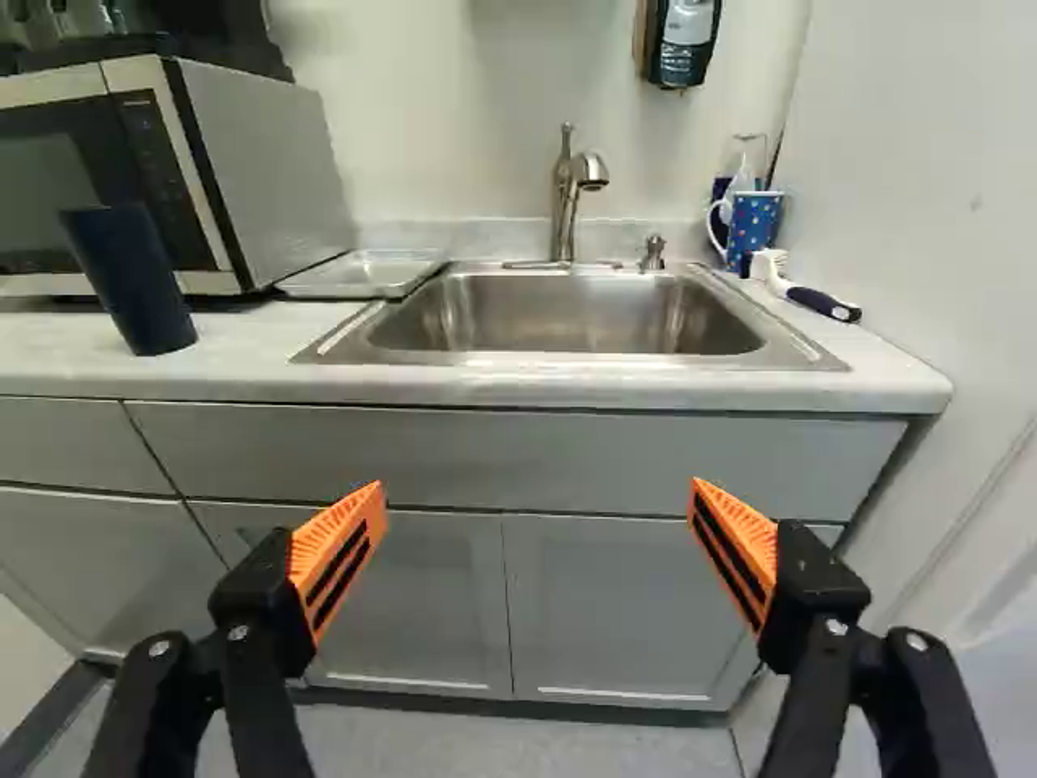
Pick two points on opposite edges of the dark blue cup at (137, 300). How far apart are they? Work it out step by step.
Actual size ≈ 16.1 cm
Endpoints: (100, 205), (159, 354)
Size in the image = √((159 - 100)² + (354 - 205)²) = 160 px
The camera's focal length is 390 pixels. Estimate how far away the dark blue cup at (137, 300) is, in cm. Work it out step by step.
Distance = focal length · actual size / size in the image = 390 · 16.1 / 160 = 39.2 cm
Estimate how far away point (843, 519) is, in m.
0.46
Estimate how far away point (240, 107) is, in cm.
52.6
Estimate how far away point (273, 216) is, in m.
0.60
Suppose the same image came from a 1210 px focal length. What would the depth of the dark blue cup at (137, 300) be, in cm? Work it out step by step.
Distance = focal length · actual size / size in the image = 1210 · 16.1 / 160 = 121.8 cm
